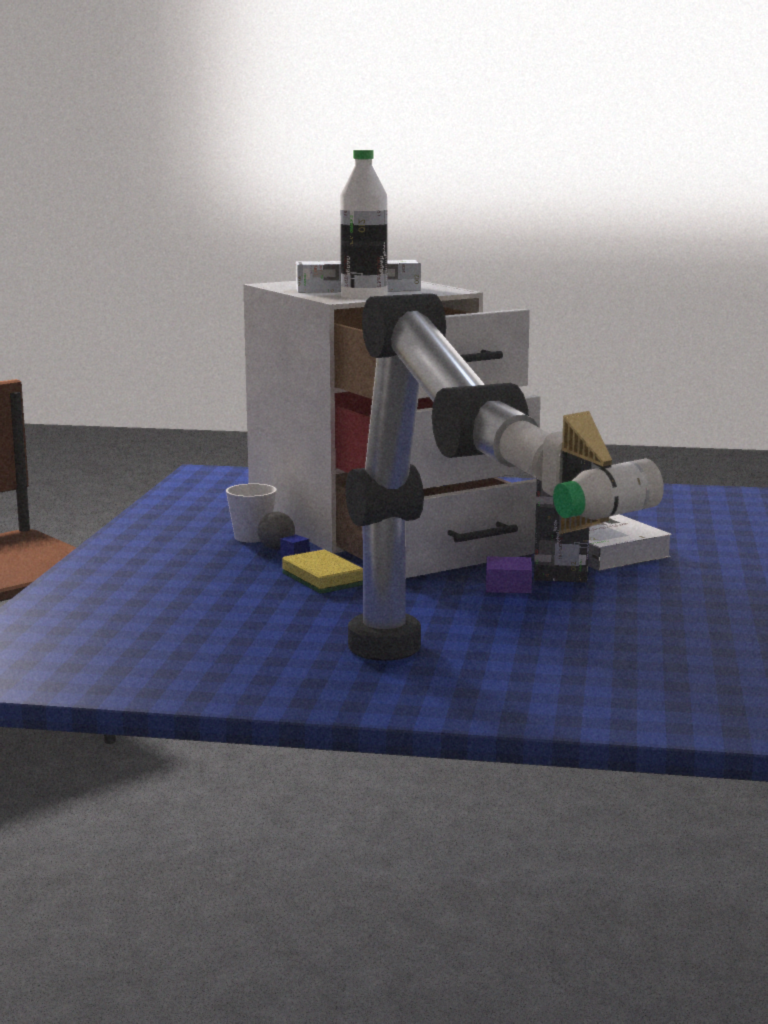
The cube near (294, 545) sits 2.1 m from the camera.
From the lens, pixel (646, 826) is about 3.2 m away.
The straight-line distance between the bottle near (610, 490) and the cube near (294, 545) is 1.0 m.
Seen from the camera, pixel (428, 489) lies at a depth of 2.4 m.
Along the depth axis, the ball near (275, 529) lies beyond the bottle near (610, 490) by 0.9 m.
